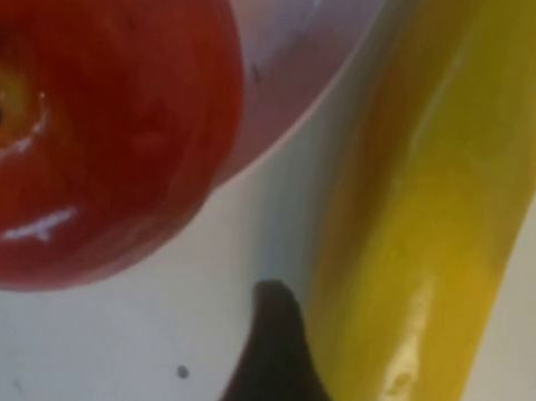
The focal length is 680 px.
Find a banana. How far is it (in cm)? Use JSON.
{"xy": [441, 178], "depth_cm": 14.2}
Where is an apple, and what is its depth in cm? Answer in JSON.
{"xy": [35, 80], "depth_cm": 13.2}
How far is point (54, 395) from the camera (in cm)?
19.9
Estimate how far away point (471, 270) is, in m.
0.149
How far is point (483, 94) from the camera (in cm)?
13.8
